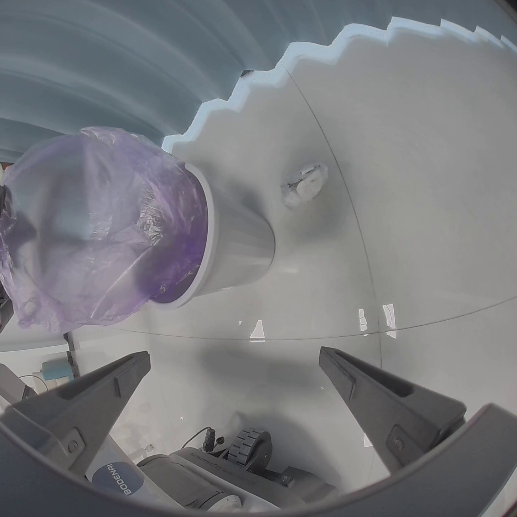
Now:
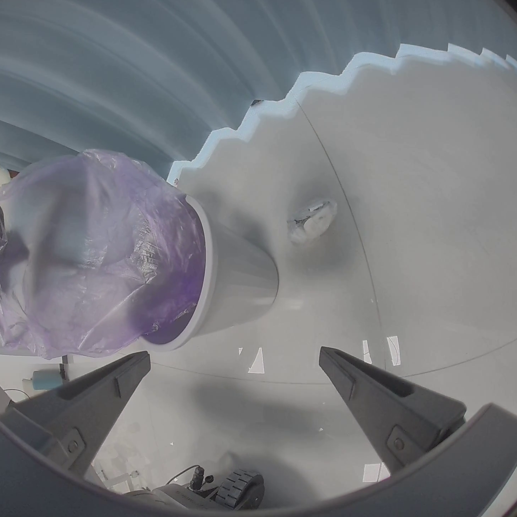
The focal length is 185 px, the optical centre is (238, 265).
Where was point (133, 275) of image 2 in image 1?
[140, 240]
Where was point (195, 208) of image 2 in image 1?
[195, 174]
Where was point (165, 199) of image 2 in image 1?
[166, 167]
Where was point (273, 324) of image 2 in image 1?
[272, 285]
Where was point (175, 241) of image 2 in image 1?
[177, 205]
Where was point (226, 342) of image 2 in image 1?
[228, 306]
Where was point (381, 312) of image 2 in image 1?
[372, 268]
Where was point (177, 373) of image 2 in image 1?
[183, 341]
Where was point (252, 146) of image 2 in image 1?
[244, 116]
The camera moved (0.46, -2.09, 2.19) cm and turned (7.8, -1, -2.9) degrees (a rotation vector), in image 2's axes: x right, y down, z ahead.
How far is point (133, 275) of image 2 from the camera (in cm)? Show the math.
Same point in image 1: (140, 240)
Lens distortion: too large to triangulate
Estimated depth ≈ 21.4 cm
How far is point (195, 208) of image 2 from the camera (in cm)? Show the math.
Same point in image 1: (195, 174)
Lens distortion: too large to triangulate
Estimated depth ≈ 21.3 cm
